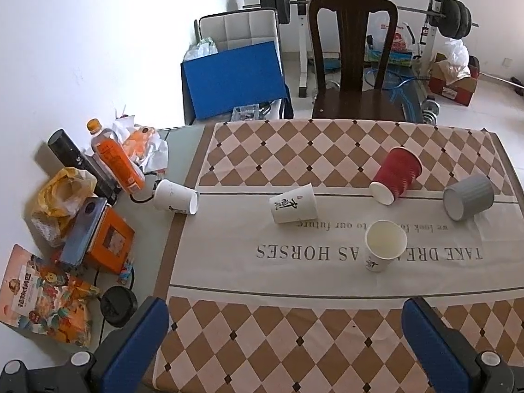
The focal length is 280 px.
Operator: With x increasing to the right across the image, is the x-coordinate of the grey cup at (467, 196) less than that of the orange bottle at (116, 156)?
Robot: No.
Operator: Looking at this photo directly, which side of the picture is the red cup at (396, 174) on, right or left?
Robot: Right.
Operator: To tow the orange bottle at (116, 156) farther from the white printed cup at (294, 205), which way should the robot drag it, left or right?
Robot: Left.
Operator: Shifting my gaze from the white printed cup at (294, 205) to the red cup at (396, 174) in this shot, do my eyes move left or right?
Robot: Right.
